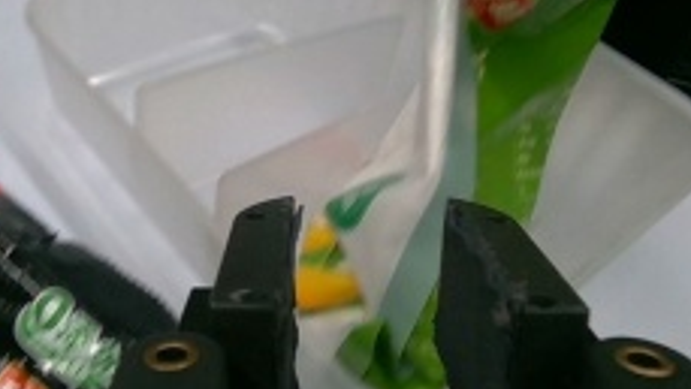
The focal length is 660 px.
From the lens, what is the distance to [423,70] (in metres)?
0.151

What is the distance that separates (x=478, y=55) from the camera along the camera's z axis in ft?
0.604

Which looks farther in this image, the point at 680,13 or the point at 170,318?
the point at 680,13

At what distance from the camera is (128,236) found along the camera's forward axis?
0.251 m

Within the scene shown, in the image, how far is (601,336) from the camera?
0.269 meters

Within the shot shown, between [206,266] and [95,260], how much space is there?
0.041m

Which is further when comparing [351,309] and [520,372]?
[351,309]

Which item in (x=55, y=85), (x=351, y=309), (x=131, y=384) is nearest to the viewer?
(x=131, y=384)

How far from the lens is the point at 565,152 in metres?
0.258

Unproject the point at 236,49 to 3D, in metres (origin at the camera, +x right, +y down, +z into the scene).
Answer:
(-0.058, -0.076, 0.344)

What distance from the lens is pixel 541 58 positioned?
0.660ft

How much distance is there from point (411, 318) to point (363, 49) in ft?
0.493

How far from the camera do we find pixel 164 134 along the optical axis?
9.39 inches

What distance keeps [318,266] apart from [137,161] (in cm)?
8.6

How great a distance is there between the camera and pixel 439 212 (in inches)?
6.06

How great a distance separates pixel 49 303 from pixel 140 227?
0.210ft

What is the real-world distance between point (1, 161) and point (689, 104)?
26.0 centimetres

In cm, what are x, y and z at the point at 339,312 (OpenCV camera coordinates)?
(-0.2, 3.2, 17.7)

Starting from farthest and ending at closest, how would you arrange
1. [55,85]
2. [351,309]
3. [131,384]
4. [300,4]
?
[300,4], [55,85], [351,309], [131,384]

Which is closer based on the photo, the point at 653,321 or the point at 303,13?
the point at 653,321

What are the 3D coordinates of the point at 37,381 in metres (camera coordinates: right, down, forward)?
(-0.088, 0.054, 0.182)

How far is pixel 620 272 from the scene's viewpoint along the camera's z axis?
295mm

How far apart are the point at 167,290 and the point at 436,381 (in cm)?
11.1
